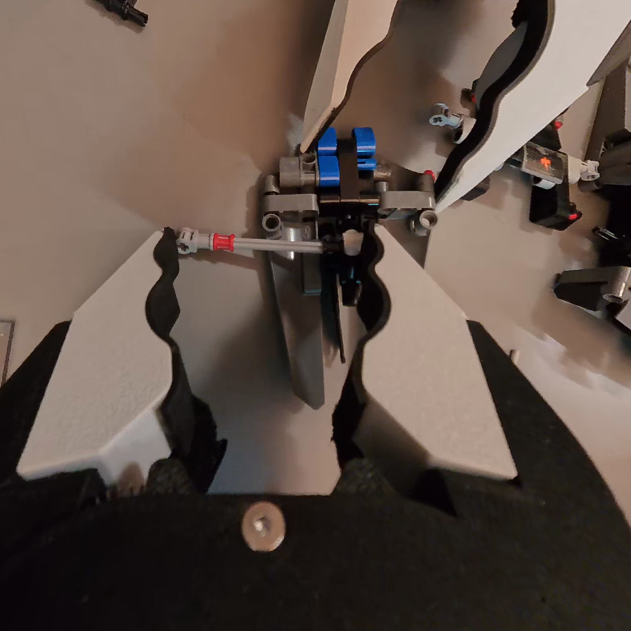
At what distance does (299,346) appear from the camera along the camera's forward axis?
0.533ft

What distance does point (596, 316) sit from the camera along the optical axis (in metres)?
0.228

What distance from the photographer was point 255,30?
0.510ft

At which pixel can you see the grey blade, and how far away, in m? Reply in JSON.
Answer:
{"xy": [304, 342], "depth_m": 0.163}

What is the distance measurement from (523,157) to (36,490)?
212mm

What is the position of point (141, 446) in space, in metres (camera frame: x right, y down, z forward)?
(-0.031, 0.023, 0.066)

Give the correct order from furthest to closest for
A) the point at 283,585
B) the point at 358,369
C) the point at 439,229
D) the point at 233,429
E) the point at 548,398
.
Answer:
the point at 548,398 → the point at 439,229 → the point at 233,429 → the point at 358,369 → the point at 283,585

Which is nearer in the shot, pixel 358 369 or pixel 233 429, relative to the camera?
pixel 358 369

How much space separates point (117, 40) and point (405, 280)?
152 mm

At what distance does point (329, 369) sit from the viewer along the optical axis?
17.2 centimetres

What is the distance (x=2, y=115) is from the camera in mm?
120

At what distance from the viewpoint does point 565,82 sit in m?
0.126

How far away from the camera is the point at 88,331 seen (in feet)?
0.264

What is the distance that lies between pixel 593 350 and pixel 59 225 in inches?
10.63

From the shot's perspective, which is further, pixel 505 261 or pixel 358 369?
pixel 505 261

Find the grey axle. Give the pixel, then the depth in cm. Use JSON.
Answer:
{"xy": [251, 244], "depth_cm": 14.2}

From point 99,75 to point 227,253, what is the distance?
0.296 ft

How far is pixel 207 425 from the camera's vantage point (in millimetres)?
152

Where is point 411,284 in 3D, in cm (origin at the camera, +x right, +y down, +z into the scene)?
(2.5, -0.9, 10.6)
